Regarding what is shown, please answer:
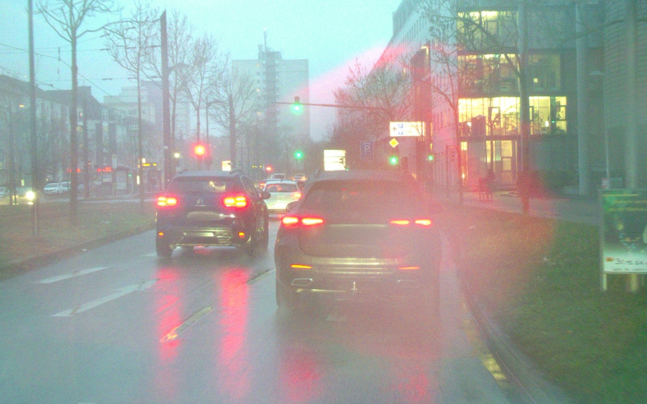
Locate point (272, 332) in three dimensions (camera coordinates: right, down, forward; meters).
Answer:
(-0.53, 1.35, 12.16)

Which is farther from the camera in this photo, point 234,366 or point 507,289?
point 507,289

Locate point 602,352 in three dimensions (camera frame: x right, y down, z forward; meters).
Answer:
(2.06, 1.11, 8.67)

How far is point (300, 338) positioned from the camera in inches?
485

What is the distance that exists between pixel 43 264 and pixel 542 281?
9493mm

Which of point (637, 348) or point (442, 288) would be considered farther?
point (442, 288)

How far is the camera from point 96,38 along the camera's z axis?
1213 inches

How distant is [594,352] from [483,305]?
3624 millimetres

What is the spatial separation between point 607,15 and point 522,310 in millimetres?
7492

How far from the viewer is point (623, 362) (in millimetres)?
8307

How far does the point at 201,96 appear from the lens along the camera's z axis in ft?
228

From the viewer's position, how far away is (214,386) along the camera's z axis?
12.1m

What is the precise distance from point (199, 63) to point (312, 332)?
4563 cm

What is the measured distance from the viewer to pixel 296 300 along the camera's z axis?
1234 cm

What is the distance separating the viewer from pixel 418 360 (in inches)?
478

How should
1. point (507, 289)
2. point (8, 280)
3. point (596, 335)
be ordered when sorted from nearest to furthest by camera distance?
point (596, 335) < point (507, 289) < point (8, 280)

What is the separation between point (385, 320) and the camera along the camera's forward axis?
481 inches

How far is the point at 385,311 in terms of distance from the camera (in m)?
12.2

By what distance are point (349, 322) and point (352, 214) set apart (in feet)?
3.69

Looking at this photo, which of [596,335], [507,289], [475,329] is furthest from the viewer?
[507,289]

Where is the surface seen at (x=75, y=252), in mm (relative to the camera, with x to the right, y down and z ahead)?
(-4775, 959, 22589)

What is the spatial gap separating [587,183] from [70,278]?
52.1m
